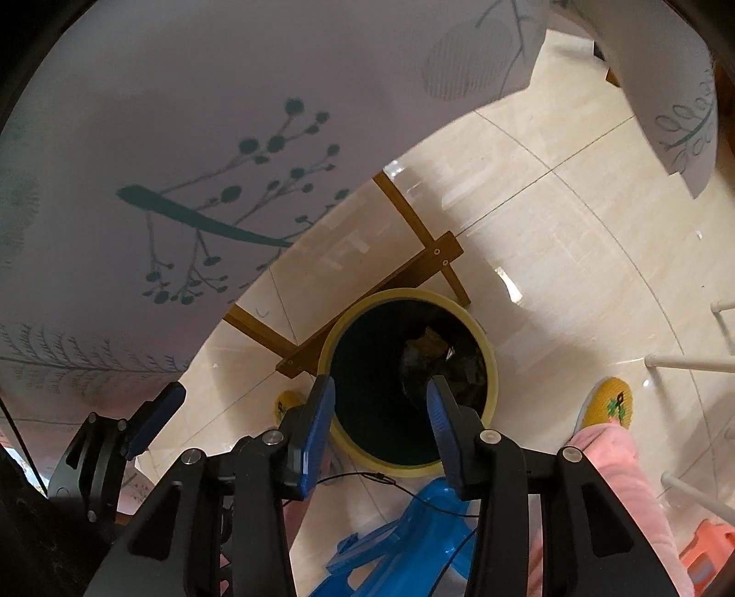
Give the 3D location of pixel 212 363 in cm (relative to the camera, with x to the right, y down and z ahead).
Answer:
(-65.4, 20.3, 96.2)

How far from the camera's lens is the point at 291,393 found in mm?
774

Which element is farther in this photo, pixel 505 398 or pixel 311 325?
pixel 311 325

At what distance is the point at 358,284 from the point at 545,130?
731 millimetres

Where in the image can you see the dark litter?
(437, 353)

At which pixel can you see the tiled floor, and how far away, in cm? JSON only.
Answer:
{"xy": [551, 239], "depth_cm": 57.3}

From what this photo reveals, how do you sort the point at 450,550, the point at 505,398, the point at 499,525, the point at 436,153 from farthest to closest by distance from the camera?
1. the point at 436,153
2. the point at 505,398
3. the point at 450,550
4. the point at 499,525

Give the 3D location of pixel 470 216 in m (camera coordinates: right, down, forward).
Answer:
(0.230, -0.242, 0.666)

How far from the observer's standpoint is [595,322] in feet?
1.66

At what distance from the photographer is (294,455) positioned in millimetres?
71

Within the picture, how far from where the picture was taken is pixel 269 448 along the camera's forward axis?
7.1 centimetres

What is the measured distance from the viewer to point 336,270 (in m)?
0.81

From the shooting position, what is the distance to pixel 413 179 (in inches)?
29.51

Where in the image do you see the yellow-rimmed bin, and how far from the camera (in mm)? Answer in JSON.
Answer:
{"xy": [491, 367], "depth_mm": 361}

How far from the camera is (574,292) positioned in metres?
0.54

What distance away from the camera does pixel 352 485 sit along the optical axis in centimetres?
68.3

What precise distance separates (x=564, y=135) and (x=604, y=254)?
1.251ft

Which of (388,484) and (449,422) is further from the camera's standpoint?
(388,484)

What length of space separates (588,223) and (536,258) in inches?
7.08

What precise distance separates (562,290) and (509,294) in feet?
0.44
